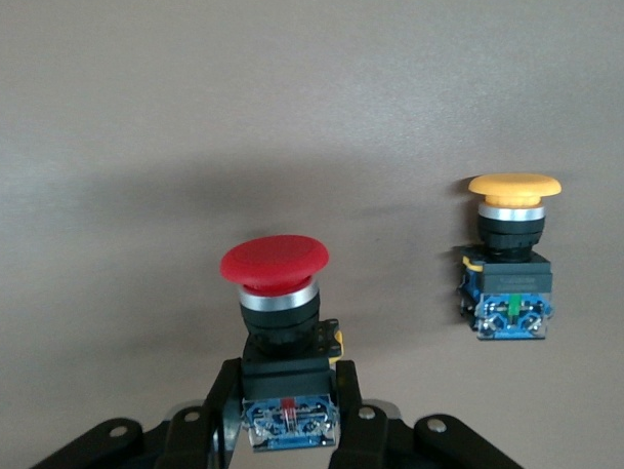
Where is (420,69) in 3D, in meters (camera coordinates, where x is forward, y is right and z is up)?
(0.192, 0.053, 0.080)

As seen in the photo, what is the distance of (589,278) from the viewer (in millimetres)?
211

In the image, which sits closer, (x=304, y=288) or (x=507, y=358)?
(x=304, y=288)

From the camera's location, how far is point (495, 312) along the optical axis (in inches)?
7.44

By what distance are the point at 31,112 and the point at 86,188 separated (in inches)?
1.79

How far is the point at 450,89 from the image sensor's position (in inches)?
7.61

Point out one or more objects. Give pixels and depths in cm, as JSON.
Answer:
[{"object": "orange-capped button", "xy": [512, 250], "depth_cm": 18.4}]

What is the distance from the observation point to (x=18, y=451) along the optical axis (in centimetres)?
24.5

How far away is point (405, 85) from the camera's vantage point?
0.194 m

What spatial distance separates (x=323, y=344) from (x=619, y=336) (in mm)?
181

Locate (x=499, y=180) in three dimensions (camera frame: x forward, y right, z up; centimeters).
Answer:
(18.5, 8.8, 2.5)

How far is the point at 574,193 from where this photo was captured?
20.2 cm

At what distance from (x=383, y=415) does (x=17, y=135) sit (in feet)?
0.724

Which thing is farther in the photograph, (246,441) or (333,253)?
(246,441)

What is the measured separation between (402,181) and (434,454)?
13.4 centimetres

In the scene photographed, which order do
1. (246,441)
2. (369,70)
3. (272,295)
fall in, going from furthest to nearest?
(246,441) > (369,70) > (272,295)

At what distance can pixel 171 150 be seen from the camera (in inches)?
8.02

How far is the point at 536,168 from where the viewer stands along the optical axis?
0.656 ft
